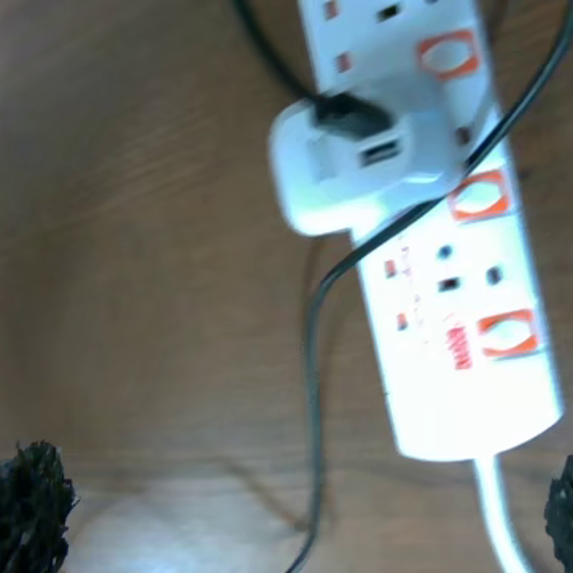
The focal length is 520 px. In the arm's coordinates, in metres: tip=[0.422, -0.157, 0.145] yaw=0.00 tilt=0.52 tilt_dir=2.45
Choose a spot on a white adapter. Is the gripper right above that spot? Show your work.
White adapter: at (349, 180)
Going straight down, the gripper lands at: (441, 342)
Gap right in the picture ≈ -0.027 m
Gap up in the picture ≈ 0.062 m
Picture right, in the arm's axes = (cos(yaw), sin(yaw)) = (cos(0.00), sin(0.00)) = (1.000, 0.000)
Picture up, in the arm's axes = (-sin(yaw), cos(yaw)) = (0.000, 1.000)
Move = gap right · picture right + gap up · picture up = -0.027 · (1.000, 0.000) + 0.062 · (0.000, 1.000) = (-0.027, 0.062) m
Target = tip + move = (0.422, -0.157) + (-0.027, 0.062) = (0.395, -0.095) m
Distance to move = √((-0.027)² + 0.062²) = 0.068 m
Lined up (within 0.02 m)? 0.068 ≥ 0.02, so no
